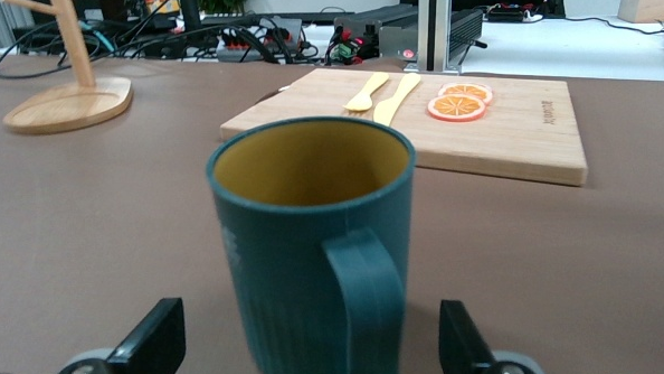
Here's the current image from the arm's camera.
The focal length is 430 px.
**How much more forward travel do the fingers need to be level with the orange slice located at x=455, y=108?**
27.7 centimeters

**How much more forward travel do the fingers need to be level with the rectangular bamboo cutting board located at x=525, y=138?**
21.4 centimeters

**How much more forward travel do the fingers need to be level with the dark teal cylindrical mug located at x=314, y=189?**
5.6 centimeters

